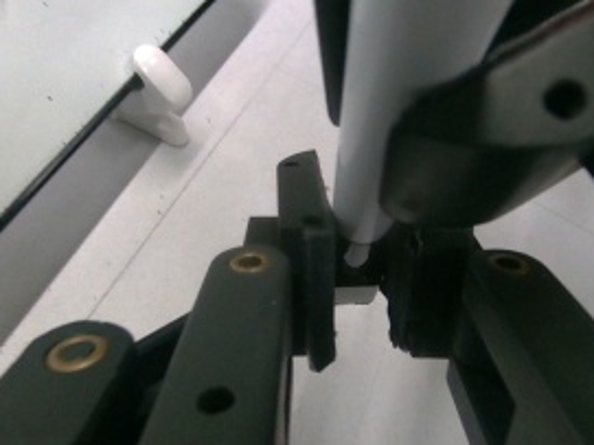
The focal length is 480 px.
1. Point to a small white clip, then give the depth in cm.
156,93, 16.4 cm
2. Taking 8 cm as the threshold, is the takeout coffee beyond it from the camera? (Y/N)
This photo doesn't show any takeout coffee.
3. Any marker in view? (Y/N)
Y
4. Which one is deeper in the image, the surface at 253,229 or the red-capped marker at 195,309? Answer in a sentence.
I can't find the red-capped marker in this picture.
